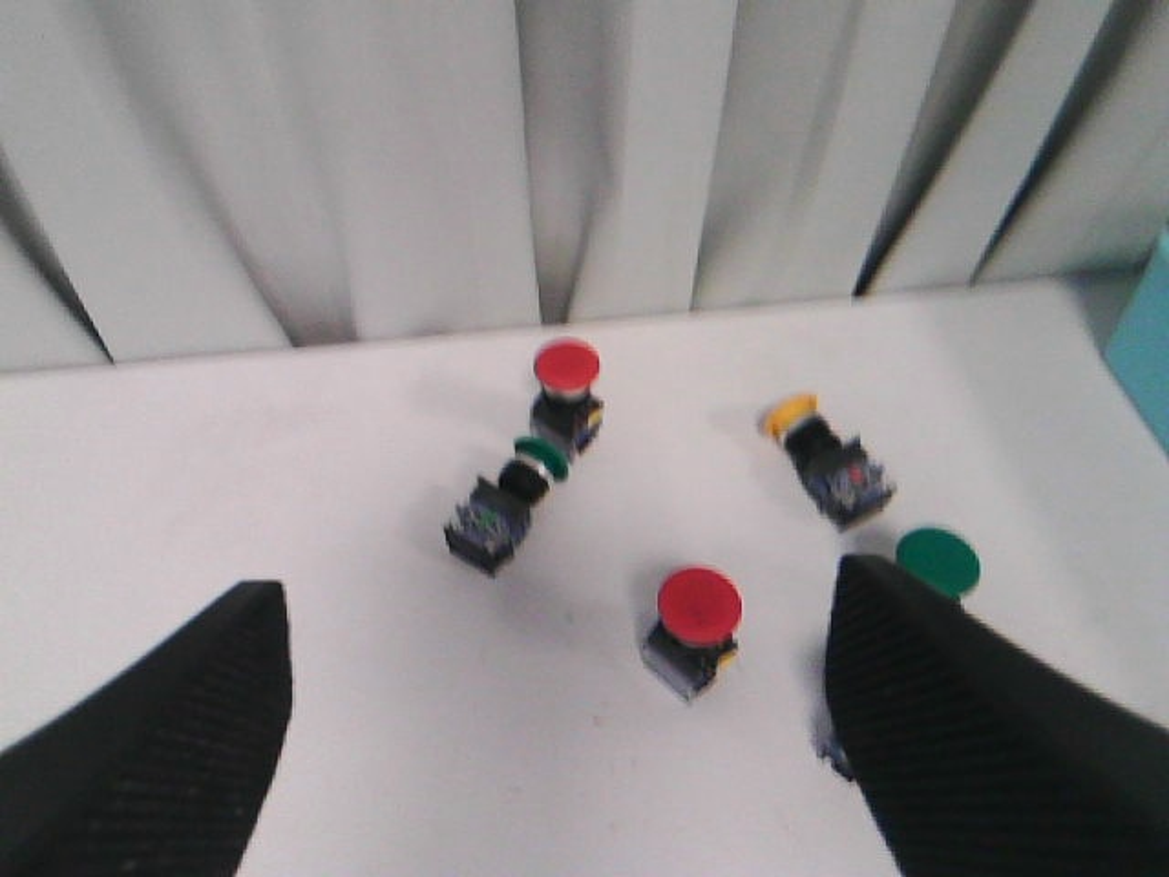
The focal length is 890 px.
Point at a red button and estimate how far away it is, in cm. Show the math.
Location: (700, 607)
Edges: (658, 606), (740, 606)
Apparent size = 740 - 658 = 82 px
Actual size ~ 3.8 cm
Depth = focal length * actual size / apparent size = 890 * 3.8 / 82 = 41.2 cm
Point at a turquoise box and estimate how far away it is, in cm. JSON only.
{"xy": [1138, 348], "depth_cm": 56.9}
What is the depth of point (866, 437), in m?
0.57
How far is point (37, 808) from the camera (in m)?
0.07
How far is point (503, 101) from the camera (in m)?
0.47
